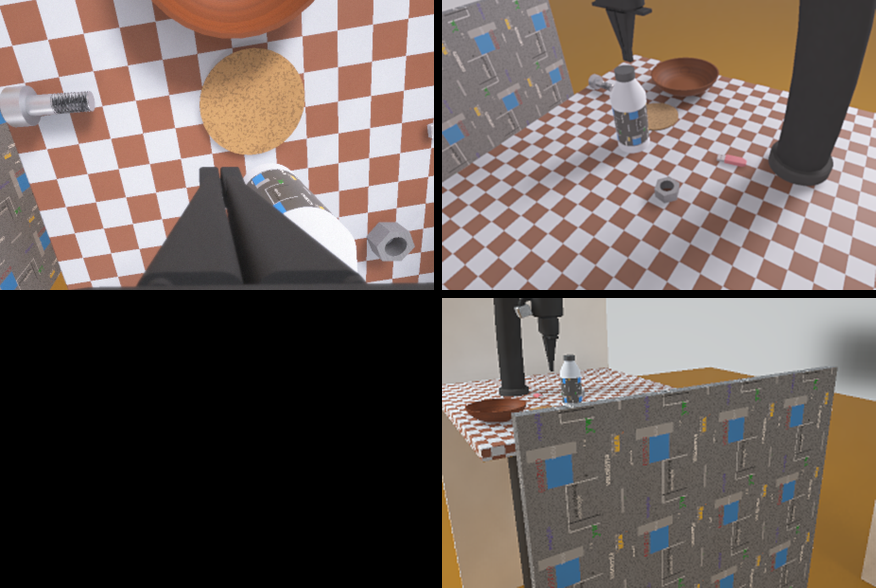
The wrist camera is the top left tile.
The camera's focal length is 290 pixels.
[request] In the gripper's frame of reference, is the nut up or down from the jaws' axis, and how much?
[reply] 119 mm down in the tool frame.
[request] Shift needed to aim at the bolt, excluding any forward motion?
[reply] Just 133 mm left and 21 mm up.
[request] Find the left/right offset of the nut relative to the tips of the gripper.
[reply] From here, 183 mm right.
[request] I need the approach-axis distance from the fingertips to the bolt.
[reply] That'd be 86 mm.
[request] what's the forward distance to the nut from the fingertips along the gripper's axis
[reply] 112 mm in the pointing direction.
